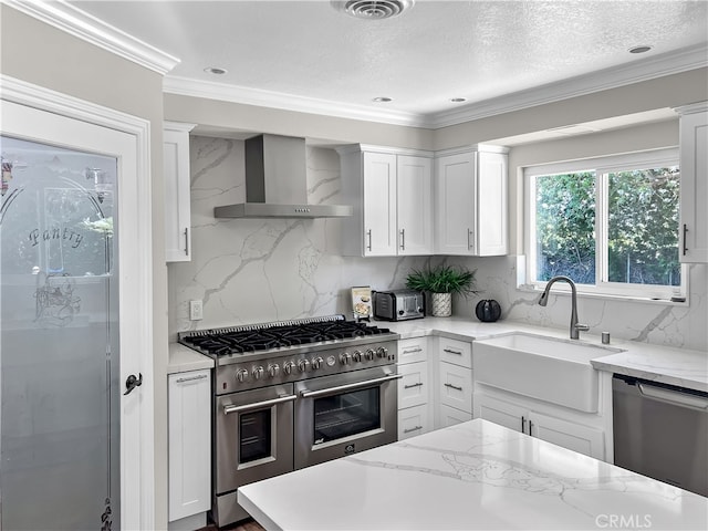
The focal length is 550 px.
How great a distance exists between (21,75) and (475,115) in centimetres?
284

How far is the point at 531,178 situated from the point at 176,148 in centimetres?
251

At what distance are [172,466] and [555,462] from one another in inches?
81.2

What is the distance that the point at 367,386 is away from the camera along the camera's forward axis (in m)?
3.48

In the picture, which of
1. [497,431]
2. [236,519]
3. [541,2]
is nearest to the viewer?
[497,431]

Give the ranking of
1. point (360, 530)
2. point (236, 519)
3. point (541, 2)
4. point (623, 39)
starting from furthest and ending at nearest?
point (236, 519) → point (623, 39) → point (541, 2) → point (360, 530)

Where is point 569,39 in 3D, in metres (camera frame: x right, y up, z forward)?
(0.99, 1.04, 2.51)

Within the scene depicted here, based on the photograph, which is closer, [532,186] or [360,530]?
[360,530]

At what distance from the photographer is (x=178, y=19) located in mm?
2229

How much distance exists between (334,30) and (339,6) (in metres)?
0.26

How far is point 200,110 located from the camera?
318 cm

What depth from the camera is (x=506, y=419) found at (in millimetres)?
3352

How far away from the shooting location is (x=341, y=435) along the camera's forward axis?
11.2 feet

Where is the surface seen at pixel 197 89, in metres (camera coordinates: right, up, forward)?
(-0.90, 1.01, 3.14)

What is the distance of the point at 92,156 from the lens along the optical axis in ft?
7.46

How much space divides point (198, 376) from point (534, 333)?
2.16 m

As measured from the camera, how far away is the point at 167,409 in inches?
110

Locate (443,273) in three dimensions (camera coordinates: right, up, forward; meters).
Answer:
(0.72, -0.07, 4.41)

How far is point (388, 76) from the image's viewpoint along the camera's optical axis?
10.0 feet

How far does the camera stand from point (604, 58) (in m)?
2.79

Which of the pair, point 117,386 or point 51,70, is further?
point 117,386

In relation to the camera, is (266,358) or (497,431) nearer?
(497,431)

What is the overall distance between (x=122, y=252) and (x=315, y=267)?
1.81 m
